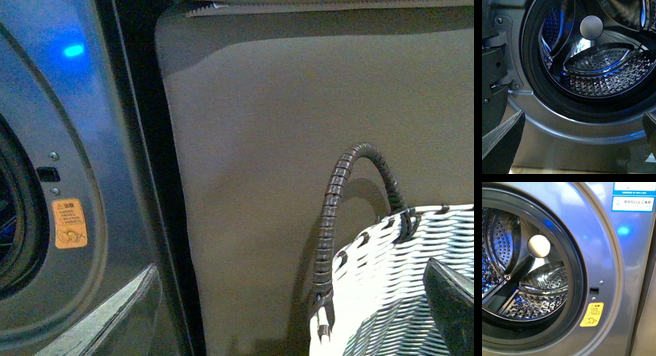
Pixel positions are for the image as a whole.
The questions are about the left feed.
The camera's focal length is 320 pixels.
How much lateral travel brings the tool tip in line with the dark wrapped handle at column 335, row 210? A rough figure will do. Say it as you would aloud. Answer: Four centimetres to the right.
how much further does the gripper need to advance to be level with the machine at column 73, row 161
A rough figure will do. Say it as you would aloud. Answer: Nineteen centimetres.
how far ahead along the gripper direction is the dark wrapped handle at column 335, row 210
A rough figure will do. Say it as you would aloud. Answer: Nine centimetres.
